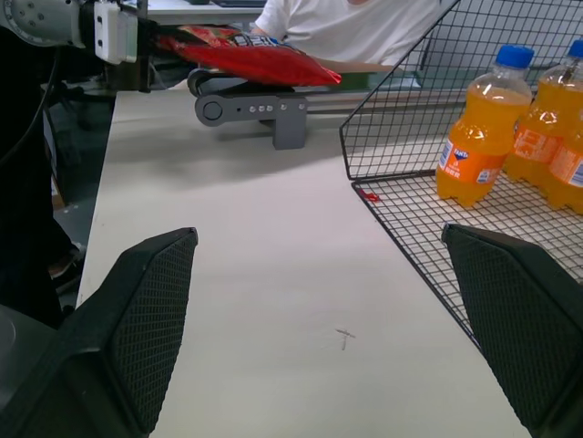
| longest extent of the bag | 20.4cm |
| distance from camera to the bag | 41.3cm |
